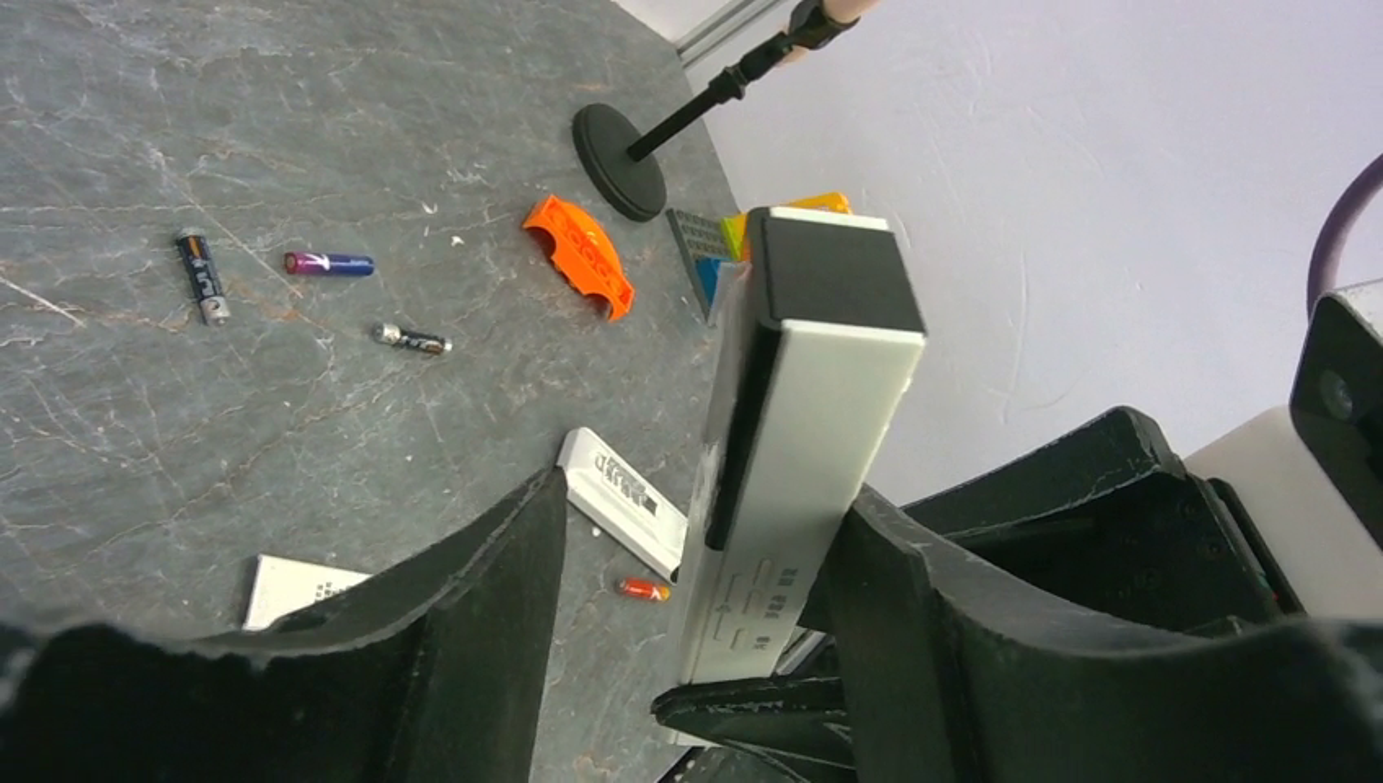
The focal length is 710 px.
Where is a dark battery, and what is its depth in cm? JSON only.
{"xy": [189, 240], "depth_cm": 29.2}
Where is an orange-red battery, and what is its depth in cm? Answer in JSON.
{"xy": [636, 588], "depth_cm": 45.3}
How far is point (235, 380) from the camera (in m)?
0.295
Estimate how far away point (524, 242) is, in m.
0.498
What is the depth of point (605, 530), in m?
0.455
